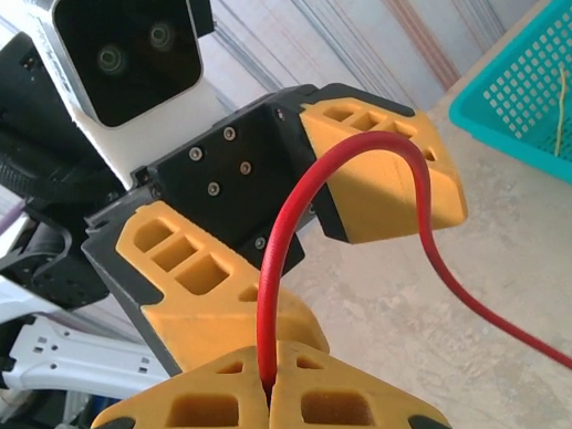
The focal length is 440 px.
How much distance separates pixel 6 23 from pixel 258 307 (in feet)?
2.101

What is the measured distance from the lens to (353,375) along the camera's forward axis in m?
0.077

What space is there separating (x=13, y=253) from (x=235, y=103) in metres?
0.454

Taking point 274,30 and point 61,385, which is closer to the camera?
point 61,385

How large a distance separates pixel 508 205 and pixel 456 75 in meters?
0.348

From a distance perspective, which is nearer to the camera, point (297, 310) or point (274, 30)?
point (297, 310)

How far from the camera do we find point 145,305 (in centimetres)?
10.0

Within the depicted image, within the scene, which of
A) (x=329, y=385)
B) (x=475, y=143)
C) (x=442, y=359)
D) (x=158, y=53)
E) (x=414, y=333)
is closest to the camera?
(x=329, y=385)

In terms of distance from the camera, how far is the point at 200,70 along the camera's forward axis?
0.503ft

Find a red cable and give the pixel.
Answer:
(269, 299)

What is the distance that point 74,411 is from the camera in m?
0.865

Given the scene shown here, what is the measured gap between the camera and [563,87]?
1.711 feet

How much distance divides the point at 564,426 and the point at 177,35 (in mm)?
423

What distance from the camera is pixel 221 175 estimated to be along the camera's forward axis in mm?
163

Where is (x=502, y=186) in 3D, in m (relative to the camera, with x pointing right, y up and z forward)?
(0.262, 0.034, 0.535)

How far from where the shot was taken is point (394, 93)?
75.0 centimetres

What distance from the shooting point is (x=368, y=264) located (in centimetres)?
61.2

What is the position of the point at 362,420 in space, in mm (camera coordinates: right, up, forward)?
(12, -33, 71)
